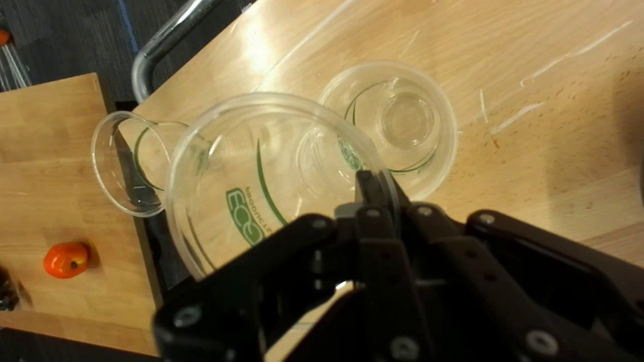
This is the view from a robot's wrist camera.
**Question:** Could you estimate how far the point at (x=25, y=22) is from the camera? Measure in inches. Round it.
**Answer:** 70 inches

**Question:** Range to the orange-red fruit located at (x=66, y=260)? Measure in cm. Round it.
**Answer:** 75 centimetres

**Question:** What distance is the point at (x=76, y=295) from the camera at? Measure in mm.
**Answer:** 863 millimetres

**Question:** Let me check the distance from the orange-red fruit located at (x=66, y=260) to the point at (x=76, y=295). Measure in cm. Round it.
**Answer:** 16 centimetres

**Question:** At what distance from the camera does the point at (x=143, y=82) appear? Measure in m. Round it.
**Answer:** 0.47 metres

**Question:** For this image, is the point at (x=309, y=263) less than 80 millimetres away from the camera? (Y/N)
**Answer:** N

